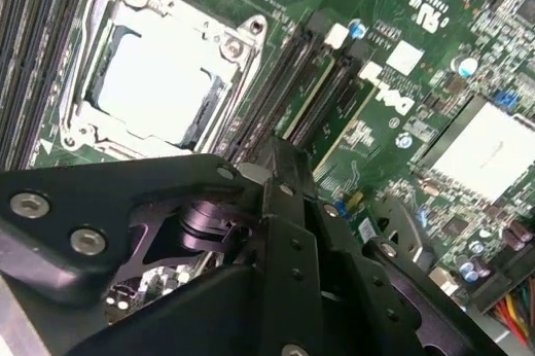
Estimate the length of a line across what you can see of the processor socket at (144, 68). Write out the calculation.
Actual span ≈ 7.6 cm
Edges: (82, 36), (234, 114)
Apparent span = √((234 - 82)² + (114 - 36)²) = 171 px
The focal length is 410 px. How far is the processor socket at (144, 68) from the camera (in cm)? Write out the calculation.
Distance from the camera = focal length · actual span / apparent span = 410 · 7.6 / 171 = 18.2 cm
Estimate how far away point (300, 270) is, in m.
0.09
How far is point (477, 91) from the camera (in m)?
0.20
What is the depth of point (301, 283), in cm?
8.4
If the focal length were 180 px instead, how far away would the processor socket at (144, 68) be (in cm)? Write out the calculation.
Distance from the camera = focal length · actual span / apparent span = 180 · 7.6 / 171 = 8.0 cm
